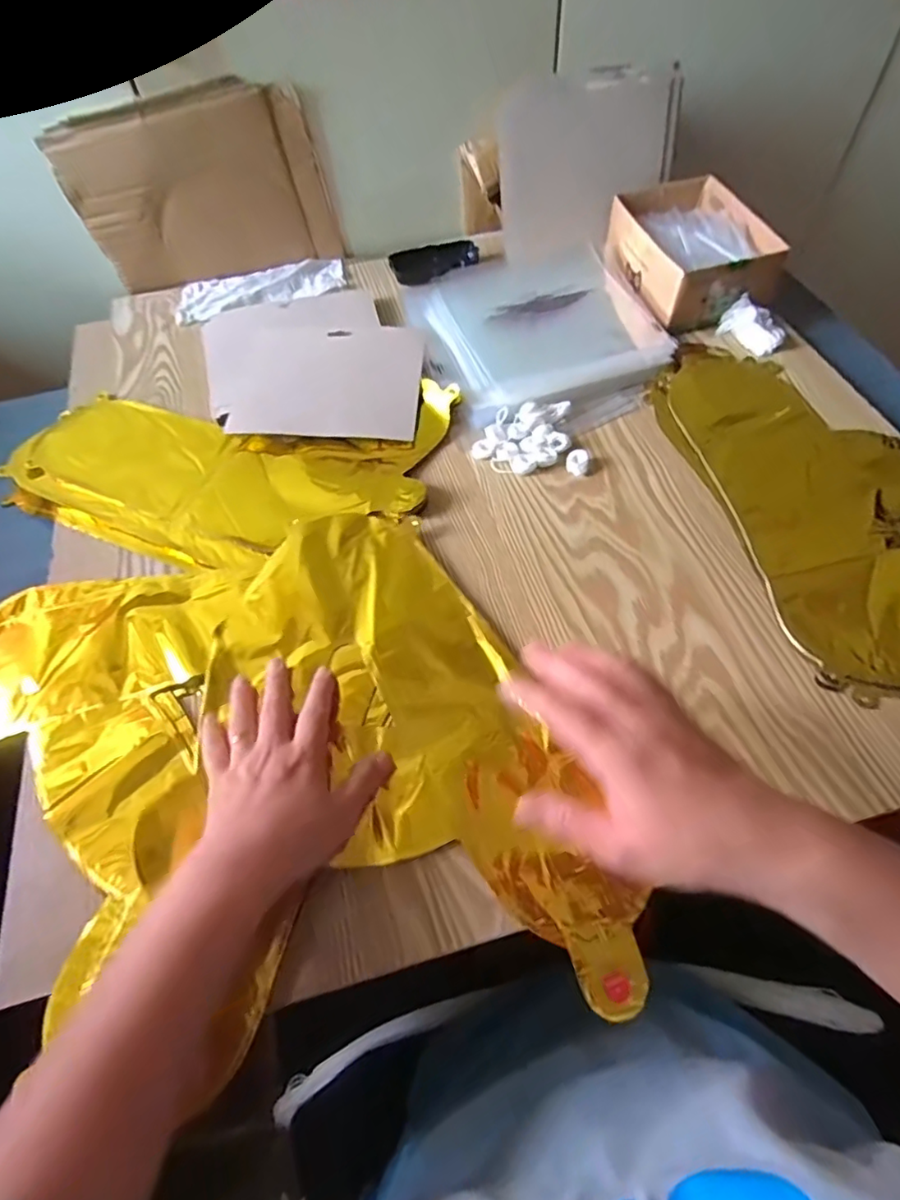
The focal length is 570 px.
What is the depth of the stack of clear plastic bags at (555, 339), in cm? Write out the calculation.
Edge pixels: (428, 368), (668, 334)
True size ≈ 27.0 cm
Size in pixels = √((668 - 428)² + (368 - 334)²) = 242 px
Depth = focal length · true size / size in pixels = 570 · 27.0 / 242 = 63.6 cm
